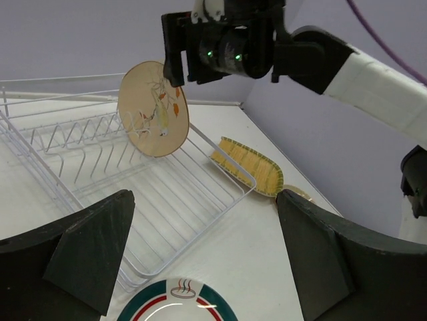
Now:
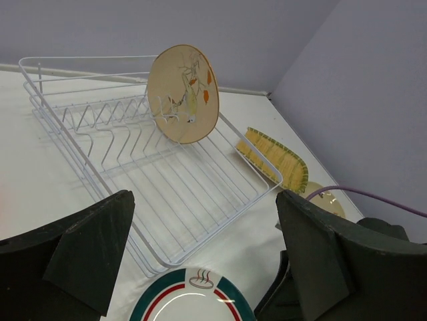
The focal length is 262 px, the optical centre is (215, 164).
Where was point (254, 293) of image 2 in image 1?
[237, 298]
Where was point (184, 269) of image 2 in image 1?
[164, 281]
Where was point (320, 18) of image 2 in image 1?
hidden
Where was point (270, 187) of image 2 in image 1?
[245, 192]
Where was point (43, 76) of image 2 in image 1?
[8, 100]
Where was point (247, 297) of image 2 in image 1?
[229, 303]
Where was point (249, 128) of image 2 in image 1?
[222, 138]
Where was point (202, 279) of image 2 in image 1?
[184, 289]
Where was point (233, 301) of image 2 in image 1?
[214, 307]
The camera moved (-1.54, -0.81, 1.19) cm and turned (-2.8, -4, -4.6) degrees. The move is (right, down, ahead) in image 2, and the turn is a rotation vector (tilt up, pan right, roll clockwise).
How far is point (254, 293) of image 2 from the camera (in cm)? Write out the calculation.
Match in image 1: (237, 298)
Lens distortion: small
Corrected for the turn = (237, 298) rotated by (2.8, 4, 4.6) degrees = (245, 285)
Disparity in x = 245 − 254 = -9 px, too small to triangulate
Depth by eye ≈ 45.0 cm
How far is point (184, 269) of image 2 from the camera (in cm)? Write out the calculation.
Match in image 1: (164, 281)
Lens distortion: small
Corrected for the turn = (164, 281) rotated by (2.8, 4, 4.6) degrees = (175, 261)
Disparity in x = 175 − 184 = -9 px, too small to triangulate
Depth by eye ≈ 40.2 cm
